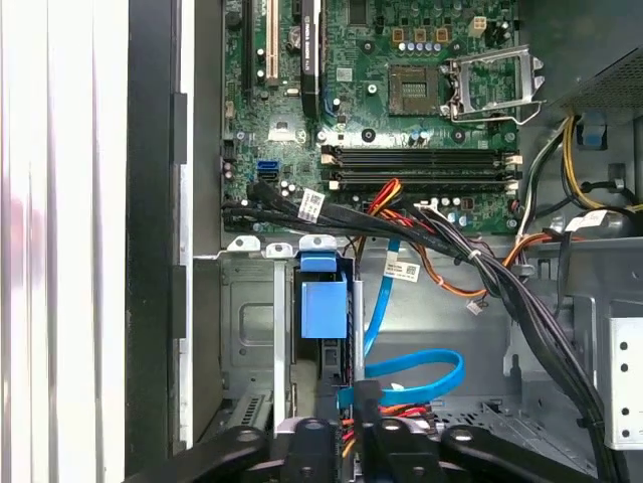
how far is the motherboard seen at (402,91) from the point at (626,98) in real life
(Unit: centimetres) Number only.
16.1
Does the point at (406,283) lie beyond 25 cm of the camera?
yes
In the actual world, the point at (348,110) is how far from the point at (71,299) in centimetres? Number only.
28.5
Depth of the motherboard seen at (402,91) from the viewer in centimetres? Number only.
32.9
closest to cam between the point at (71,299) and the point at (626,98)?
point at (626,98)
